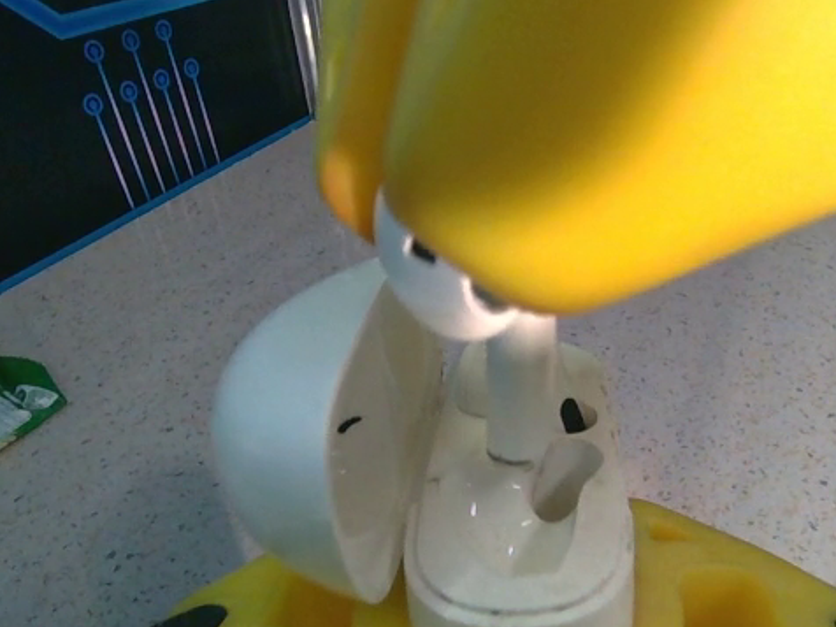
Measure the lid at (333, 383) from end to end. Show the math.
Actual span ≈ 2.9 cm
Opposite edges: (285, 562), (366, 262)
Apparent span = √((366 − 285)² + (562 − 262)²) = 311 px
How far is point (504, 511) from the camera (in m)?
0.060
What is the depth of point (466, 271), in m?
0.039
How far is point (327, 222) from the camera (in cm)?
56.4
